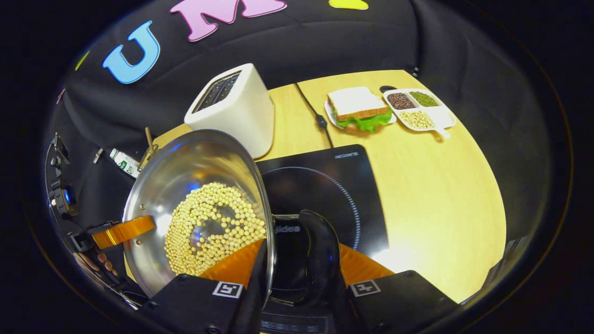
Need depth of point [291, 252] from the camera. Measure in cm. Return JSON. Answer: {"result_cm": 17.0}
depth of point [209, 58]
Measure in cm. Return JSON. Answer: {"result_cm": 44.7}
What's the z-distance of point [215, 151] from the camera? Measure in cm. Return JSON. Answer: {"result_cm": 18.0}
camera to point [359, 194] distance pls
Measure in cm. Return JSON. Answer: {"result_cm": 20.8}
Can you tell how far point [409, 131] is from the camera? Measure in cm. Return JSON. Answer: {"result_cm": 28.0}
